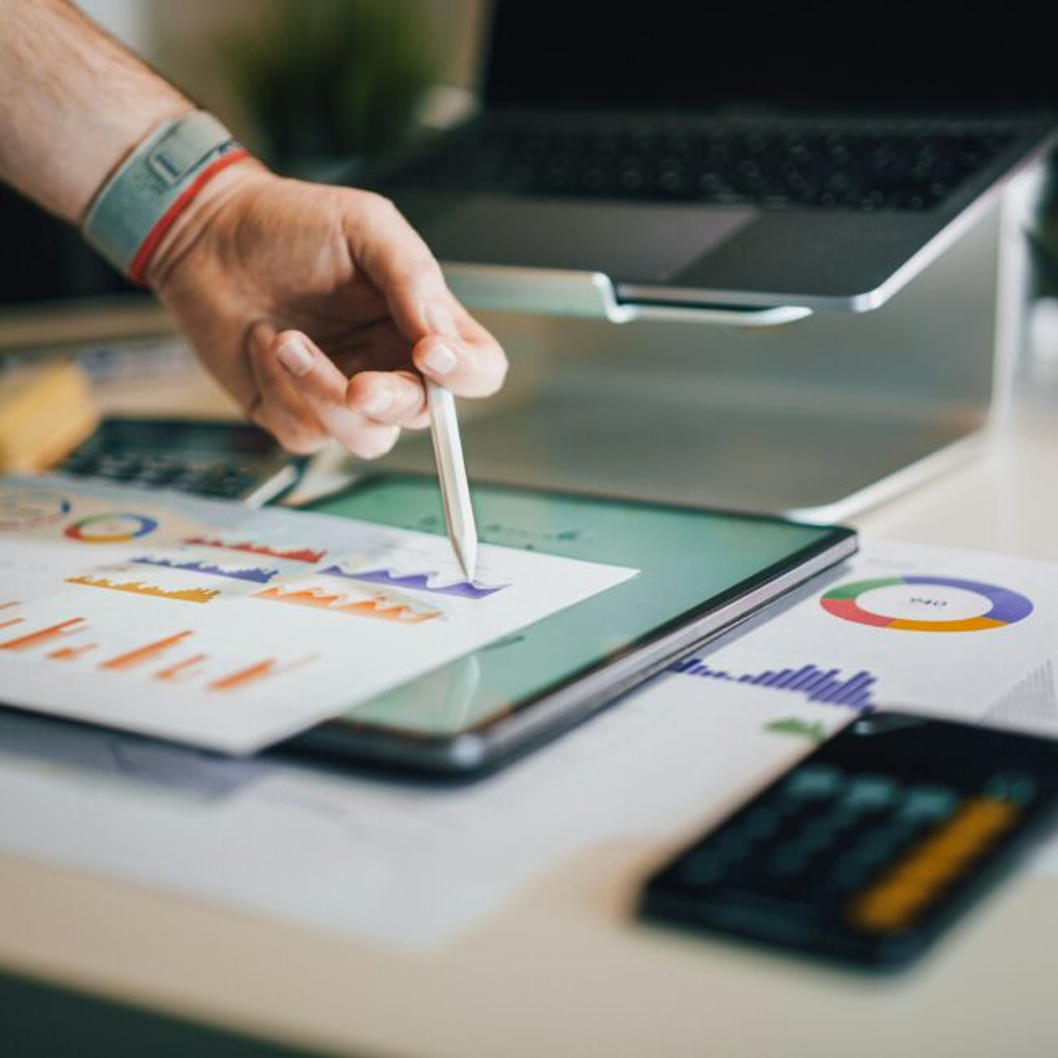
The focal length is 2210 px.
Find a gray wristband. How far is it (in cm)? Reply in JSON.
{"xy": [153, 186], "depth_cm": 81.1}
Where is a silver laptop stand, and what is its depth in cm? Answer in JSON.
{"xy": [749, 386], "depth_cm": 97.5}
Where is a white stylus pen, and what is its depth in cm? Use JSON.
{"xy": [453, 477], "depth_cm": 70.0}
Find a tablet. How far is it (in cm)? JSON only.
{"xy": [580, 635], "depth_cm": 64.9}
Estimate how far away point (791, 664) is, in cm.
65.9
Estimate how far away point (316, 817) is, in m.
0.579
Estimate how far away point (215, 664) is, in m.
0.627
